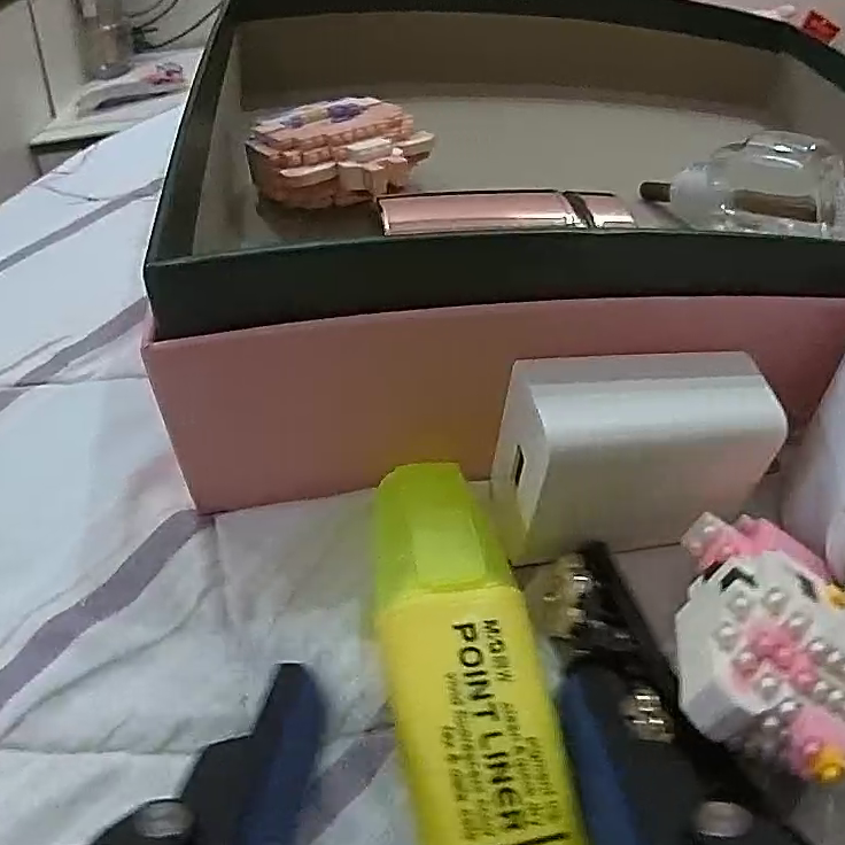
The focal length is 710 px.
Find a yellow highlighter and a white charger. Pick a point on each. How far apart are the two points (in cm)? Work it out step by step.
Yellow highlighter: at (472, 703), depth ≈ 10.5 cm
White charger: at (619, 449), depth ≈ 11.4 cm
Offset in the image plane ≈ 4.7 cm
Depth offset = 11.4 − 10.5 = 0.9 cm
Straight-line distance = √(offset in the image plane² + depth offset²) = √(4.7² + 0.9²) = 4.8 cm
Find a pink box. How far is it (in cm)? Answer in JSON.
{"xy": [280, 413], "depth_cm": 12.3}
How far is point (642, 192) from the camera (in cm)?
22.3
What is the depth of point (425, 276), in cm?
10.8
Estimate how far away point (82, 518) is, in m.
0.135
